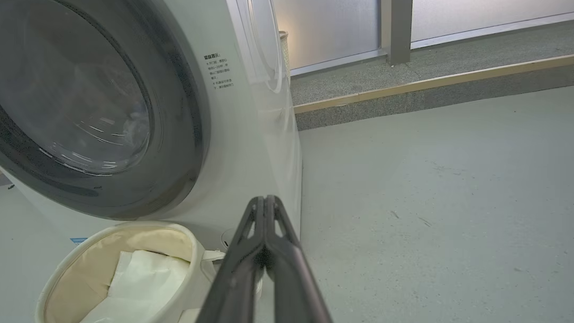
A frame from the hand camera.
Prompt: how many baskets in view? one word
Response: One

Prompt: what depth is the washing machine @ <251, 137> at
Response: 418 mm

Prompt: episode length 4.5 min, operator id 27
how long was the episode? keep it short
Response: 4.5 min

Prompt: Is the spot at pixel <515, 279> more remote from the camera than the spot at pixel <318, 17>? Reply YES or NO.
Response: NO

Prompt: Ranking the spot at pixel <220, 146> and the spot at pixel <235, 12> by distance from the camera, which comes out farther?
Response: The spot at pixel <220, 146>

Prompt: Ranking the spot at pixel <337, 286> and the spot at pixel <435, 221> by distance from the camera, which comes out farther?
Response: The spot at pixel <435, 221>

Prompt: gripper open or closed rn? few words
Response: closed, fingertips together

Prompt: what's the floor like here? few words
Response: smooth, pale grey floor

